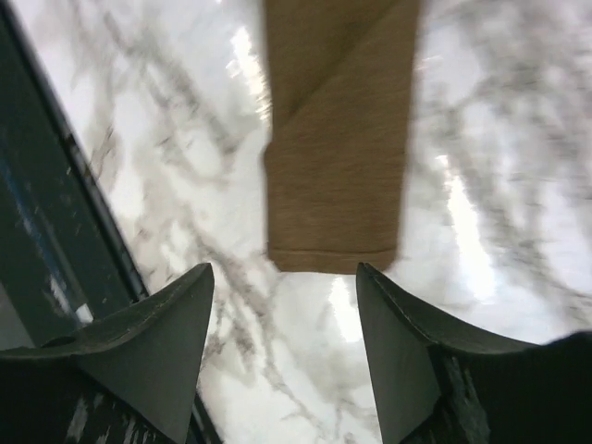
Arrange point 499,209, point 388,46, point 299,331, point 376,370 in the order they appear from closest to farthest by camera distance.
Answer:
point 376,370
point 388,46
point 499,209
point 299,331

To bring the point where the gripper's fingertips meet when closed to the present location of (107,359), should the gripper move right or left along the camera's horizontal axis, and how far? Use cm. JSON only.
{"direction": "left", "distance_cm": 3.0}

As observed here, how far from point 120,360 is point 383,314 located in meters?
0.069

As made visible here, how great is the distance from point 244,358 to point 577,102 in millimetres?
276

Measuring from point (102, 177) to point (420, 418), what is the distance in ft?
0.908

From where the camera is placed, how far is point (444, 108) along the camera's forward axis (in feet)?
0.686

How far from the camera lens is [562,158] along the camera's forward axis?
20.2 cm

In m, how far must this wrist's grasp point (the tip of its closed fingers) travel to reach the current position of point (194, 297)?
0.039

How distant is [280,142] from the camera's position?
0.205 meters

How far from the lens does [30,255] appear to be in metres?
0.309

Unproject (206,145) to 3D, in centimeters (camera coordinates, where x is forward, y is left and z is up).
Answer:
(24.9, 6.3, 5.4)

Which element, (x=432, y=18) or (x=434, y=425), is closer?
(x=434, y=425)

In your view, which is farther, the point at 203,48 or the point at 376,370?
the point at 203,48

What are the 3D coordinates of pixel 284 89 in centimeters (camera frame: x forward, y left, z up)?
(19.9, 0.8, 7.4)

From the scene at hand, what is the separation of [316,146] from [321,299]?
112 mm

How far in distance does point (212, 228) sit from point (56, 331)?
19.2 cm

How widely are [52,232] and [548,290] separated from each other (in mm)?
372

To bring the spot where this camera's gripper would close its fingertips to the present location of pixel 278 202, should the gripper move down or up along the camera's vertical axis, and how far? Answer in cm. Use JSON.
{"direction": "up", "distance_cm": 3.3}

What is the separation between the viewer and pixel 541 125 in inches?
7.87

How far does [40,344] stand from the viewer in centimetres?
33.4

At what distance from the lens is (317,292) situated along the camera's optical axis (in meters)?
0.259

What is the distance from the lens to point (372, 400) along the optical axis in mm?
272

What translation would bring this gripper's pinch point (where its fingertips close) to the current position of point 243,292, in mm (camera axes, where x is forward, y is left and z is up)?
(124, 35, -32)

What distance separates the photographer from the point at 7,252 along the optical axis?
1.027 feet

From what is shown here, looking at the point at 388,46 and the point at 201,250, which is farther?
the point at 201,250

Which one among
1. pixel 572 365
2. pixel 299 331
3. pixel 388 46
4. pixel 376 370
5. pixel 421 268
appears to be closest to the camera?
pixel 572 365

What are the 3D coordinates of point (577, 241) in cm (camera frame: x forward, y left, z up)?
(21.1, -16.4, -1.1)
